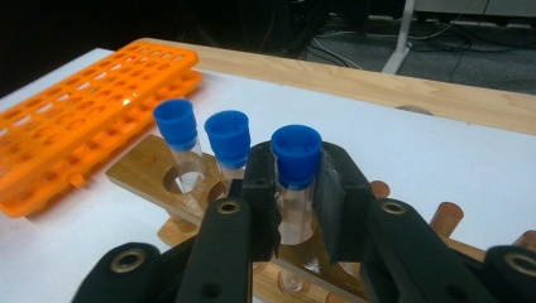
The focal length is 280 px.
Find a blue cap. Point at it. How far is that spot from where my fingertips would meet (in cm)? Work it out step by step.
Where the fingertips would meet: pixel (289, 172), depth ≈ 11.2 cm
Blue cap: pixel (225, 125), depth ≈ 9.1 cm
Forward = object depth - fingertip depth = 9.1 - 11.2 = -2.1 cm
Right of the fingertips ≈ -2.3 cm
Down from the fingertips ≈ -1.7 cm
Distance = √(forward² + right² + down²) = √((-2.1)² + (-2.3)² + (-1.7)²) = 3.5 cm
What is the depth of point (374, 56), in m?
1.58
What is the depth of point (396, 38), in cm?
168.7
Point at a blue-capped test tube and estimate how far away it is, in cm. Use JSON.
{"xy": [173, 116], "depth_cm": 11.5}
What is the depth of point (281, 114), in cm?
30.1
